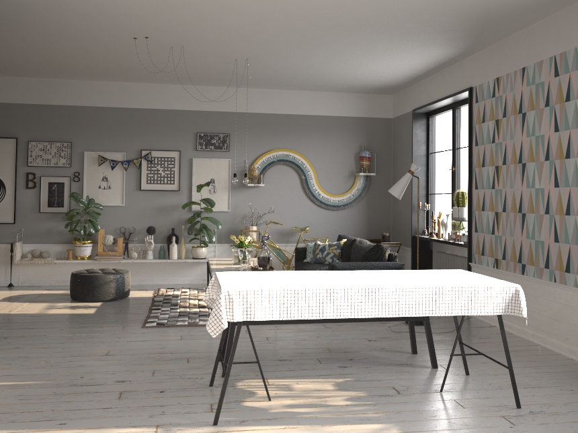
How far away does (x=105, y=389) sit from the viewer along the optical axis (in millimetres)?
4117

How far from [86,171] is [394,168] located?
4698mm

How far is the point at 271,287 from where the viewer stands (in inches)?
139

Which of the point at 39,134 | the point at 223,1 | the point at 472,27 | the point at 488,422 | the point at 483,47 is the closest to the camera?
the point at 488,422

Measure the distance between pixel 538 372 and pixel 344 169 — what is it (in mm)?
5271

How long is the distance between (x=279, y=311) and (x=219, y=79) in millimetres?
5654

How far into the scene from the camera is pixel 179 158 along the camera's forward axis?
29.4 feet

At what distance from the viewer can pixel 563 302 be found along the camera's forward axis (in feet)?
16.9

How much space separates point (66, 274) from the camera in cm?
877

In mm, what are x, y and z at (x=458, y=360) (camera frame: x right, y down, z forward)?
(1379, 1175, 4903)

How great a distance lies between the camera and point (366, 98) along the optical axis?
30.9 feet

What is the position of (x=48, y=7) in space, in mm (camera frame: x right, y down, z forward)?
(-2160, -1885, 5284)

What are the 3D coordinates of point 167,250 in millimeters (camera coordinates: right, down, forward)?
(-1825, 498, 8991)

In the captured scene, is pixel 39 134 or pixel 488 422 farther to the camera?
pixel 39 134

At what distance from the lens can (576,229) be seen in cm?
495

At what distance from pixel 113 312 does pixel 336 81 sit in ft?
14.3

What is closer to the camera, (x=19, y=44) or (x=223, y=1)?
(x=223, y=1)

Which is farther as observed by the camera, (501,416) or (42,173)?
(42,173)

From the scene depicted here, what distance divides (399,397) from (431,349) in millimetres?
778

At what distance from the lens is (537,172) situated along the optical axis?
217 inches

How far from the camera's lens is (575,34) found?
4.91 meters

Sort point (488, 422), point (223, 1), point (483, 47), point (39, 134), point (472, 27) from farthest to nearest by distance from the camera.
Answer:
1. point (39, 134)
2. point (483, 47)
3. point (472, 27)
4. point (223, 1)
5. point (488, 422)

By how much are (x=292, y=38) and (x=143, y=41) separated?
1644mm
